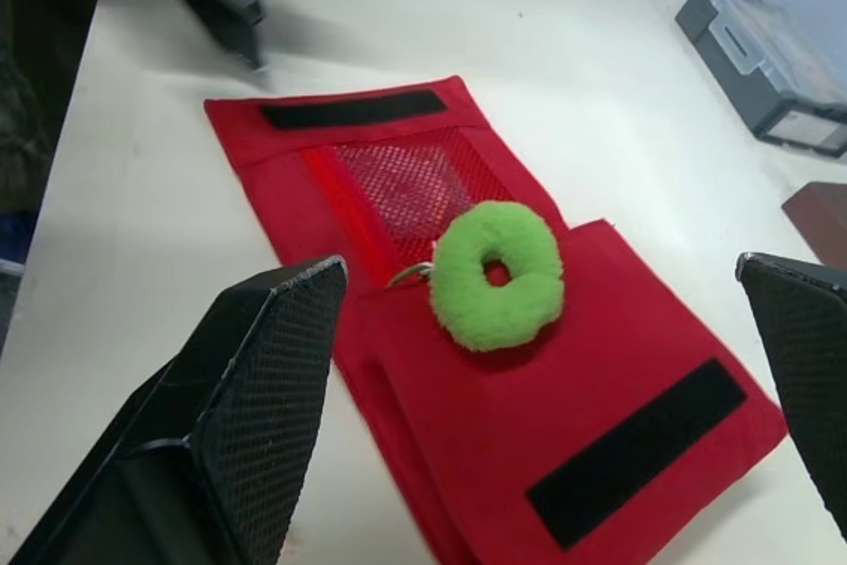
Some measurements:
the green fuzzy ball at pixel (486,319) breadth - 5.5cm
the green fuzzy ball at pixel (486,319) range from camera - 23.1cm
